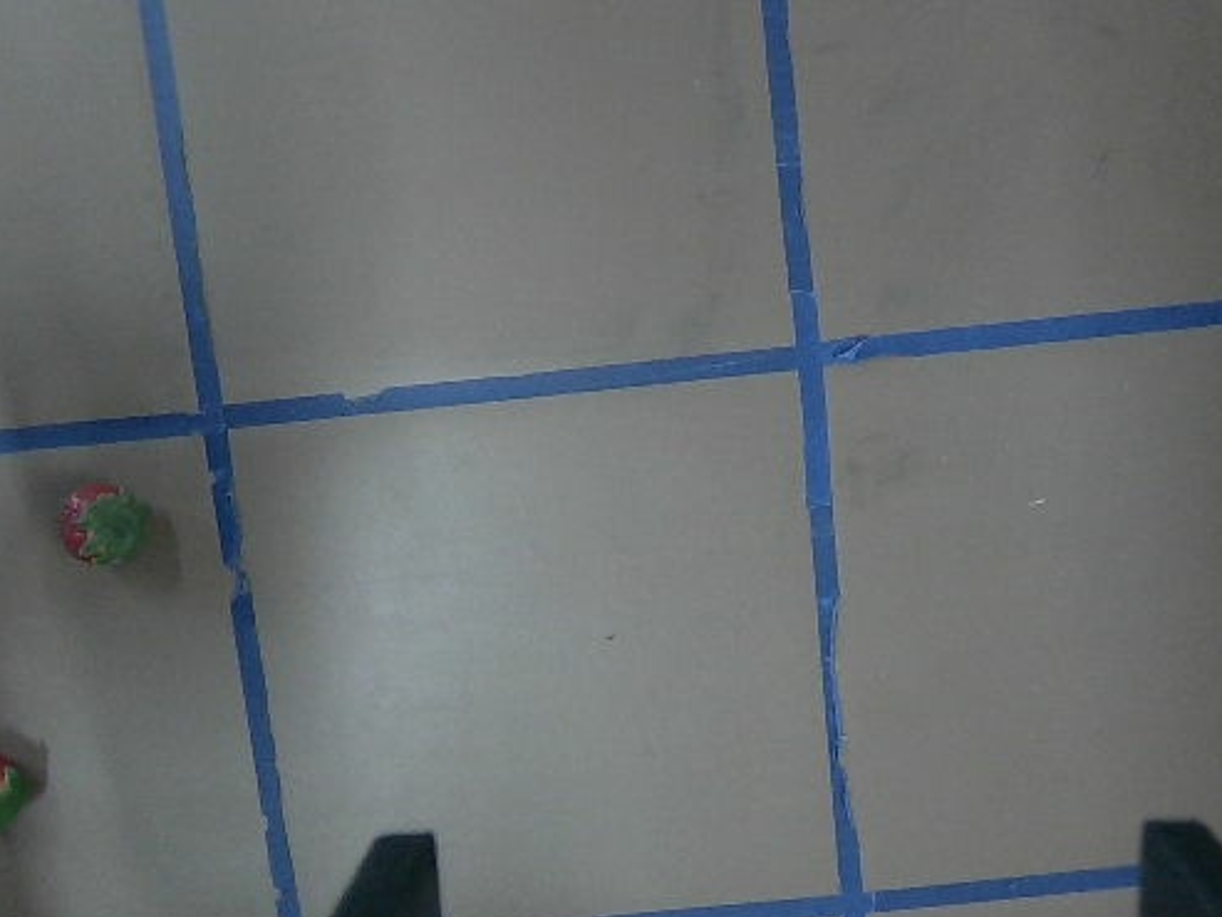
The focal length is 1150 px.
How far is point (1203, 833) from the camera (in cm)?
13.9
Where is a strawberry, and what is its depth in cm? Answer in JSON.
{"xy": [105, 516], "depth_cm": 45.0}
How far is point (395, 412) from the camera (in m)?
0.470
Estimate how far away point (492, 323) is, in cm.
46.5
